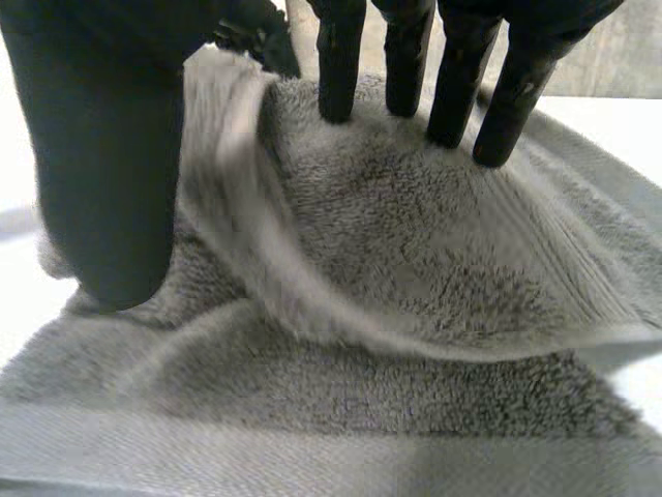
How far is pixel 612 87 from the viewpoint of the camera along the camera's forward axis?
21.42 inches

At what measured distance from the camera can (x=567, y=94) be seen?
581 millimetres

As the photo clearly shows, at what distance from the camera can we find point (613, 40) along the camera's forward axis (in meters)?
0.53

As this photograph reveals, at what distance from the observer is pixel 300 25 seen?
0.84 meters

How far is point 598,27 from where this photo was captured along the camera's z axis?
529 mm
